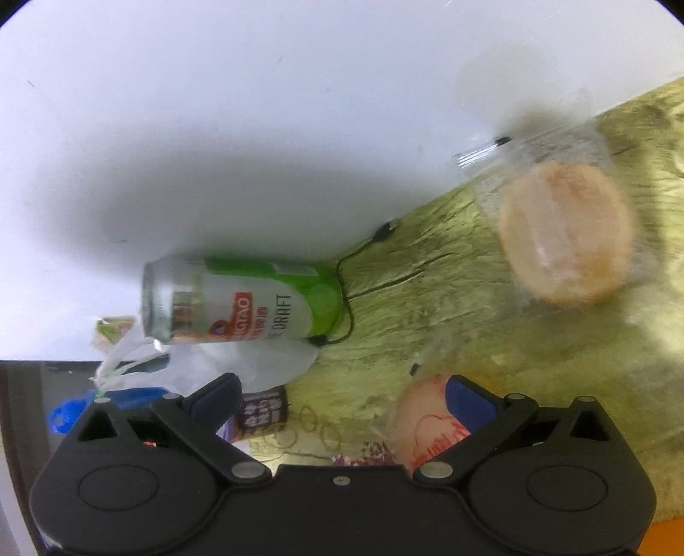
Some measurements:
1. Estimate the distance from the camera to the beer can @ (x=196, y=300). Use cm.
About 19.9 cm
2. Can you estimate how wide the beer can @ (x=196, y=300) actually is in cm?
About 6.0 cm
